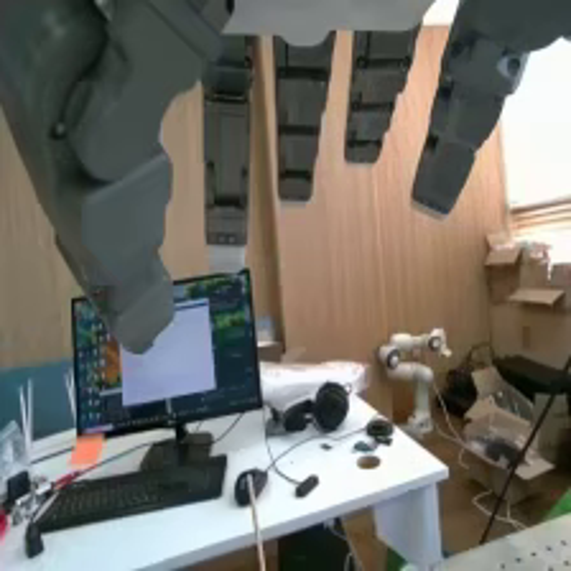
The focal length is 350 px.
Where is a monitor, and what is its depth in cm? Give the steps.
Position in the image: (202, 365)
Edges: (74, 367), (256, 343)
Apparent size = sqrt((256 - 74)**2 + (367 - 343)**2) = 184 px
True size ~ 54.4 cm
Distance from the camera = focal length * true size / apparent size = 350 * 54.4 / 184 = 103.5 cm
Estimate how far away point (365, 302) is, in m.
2.809
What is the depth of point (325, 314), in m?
2.715
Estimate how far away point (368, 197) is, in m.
2.842
